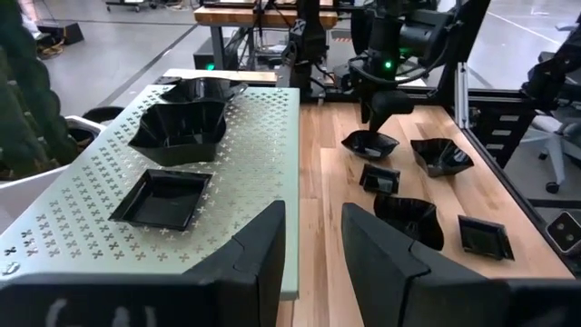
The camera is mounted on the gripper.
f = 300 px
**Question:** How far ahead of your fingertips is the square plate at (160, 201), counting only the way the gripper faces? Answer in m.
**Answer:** 0.133

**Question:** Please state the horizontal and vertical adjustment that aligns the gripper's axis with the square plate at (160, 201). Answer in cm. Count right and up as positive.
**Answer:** -12.6, -6.0

